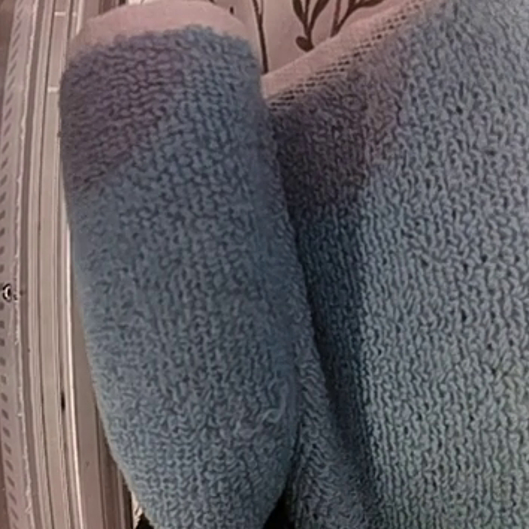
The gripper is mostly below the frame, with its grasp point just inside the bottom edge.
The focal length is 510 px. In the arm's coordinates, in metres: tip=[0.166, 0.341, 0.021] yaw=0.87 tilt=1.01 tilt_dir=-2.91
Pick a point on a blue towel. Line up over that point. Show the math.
Blue towel: pixel (383, 290)
Where the gripper would land: (248, 502)
Gap right in the picture ~ 0.035 m
Gap up in the picture ~ 0.044 m
Picture right, in the arm's axes = (cos(yaw), sin(yaw)) = (cos(0.87), sin(0.87)) = (0.645, 0.764)
Picture up, in the arm's axes = (-sin(yaw), cos(yaw)) = (-0.764, 0.645)
Move = gap right * picture right + gap up * picture up = 0.035 * (0.645, 0.764) + 0.044 * (-0.764, 0.645) = (-0.011, 0.055) m
Goal = tip + move = (0.166, 0.341) + (-0.011, 0.055) = (0.155, 0.396) m
Length of the move = sqrt((-0.011)**2 + 0.055**2) = 0.056 m
Lined up before moving (within 0.02 m)? 0.056 >= 0.02, so no
